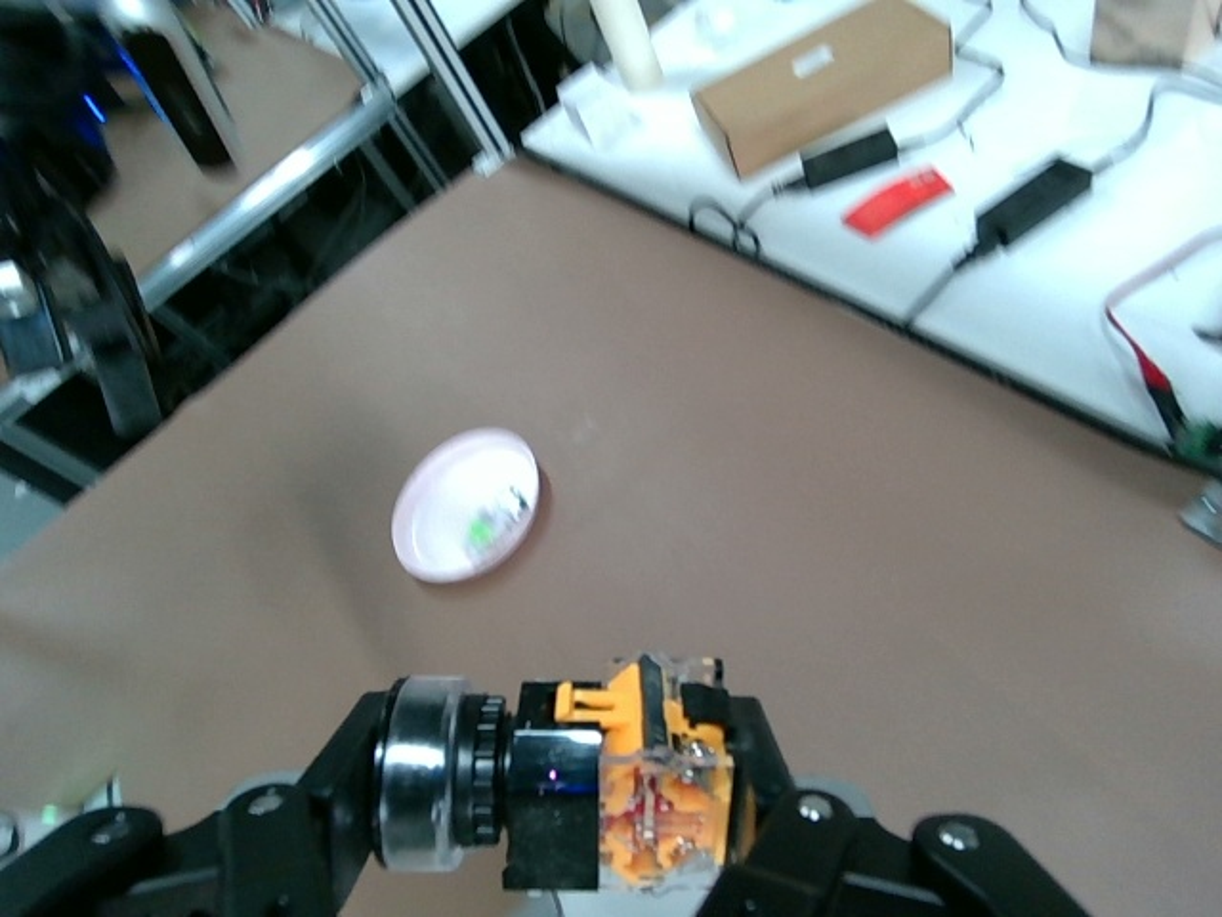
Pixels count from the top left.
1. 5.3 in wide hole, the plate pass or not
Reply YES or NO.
NO
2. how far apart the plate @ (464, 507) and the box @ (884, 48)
It's about 29.8 in.
